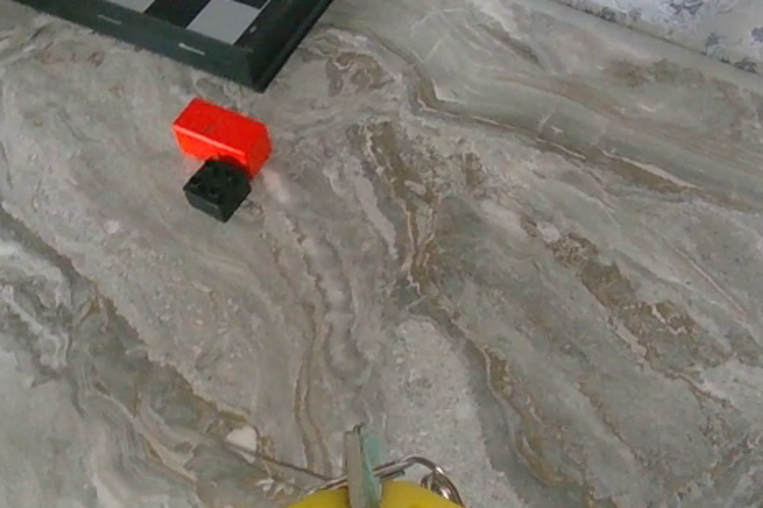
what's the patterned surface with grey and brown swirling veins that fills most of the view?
It's a marble-look stone or tile surface.
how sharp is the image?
Slightly soft and grainy.
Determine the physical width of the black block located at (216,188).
0.037 meters
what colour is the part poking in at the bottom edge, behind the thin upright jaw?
It's yellow.
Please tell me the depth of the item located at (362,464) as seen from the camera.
0.087 meters
